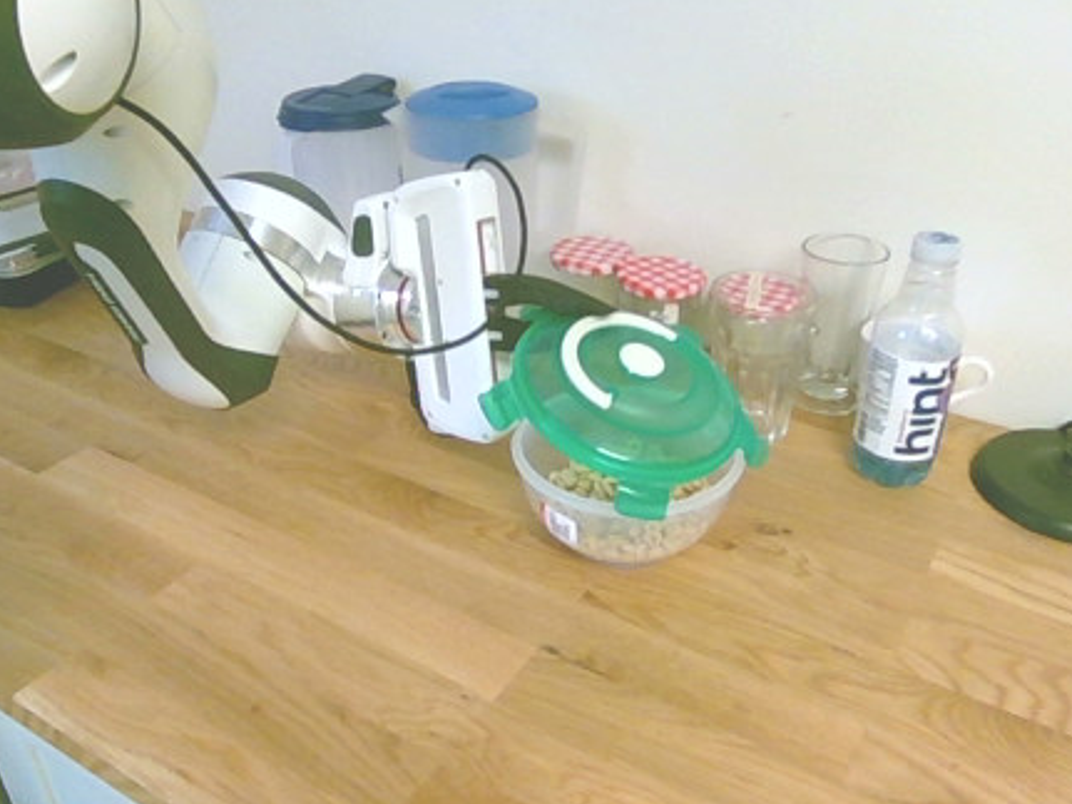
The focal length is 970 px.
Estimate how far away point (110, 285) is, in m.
0.579
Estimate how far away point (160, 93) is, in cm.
53.8
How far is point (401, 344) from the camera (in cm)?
75.2
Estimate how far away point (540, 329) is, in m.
0.683
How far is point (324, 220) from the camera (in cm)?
74.7
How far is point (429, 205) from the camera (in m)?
0.696
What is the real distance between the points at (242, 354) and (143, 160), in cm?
17.7
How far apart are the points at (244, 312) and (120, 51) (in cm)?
22.7
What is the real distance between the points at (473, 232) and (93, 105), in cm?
27.2
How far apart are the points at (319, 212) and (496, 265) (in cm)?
14.5
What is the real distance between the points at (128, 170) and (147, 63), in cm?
6.0
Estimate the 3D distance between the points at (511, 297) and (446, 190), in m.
0.087
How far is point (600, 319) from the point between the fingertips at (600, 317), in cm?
0.2
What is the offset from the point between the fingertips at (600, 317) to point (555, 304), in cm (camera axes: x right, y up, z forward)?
-3.1, 0.9, 0.5
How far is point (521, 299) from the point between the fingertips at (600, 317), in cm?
6.0
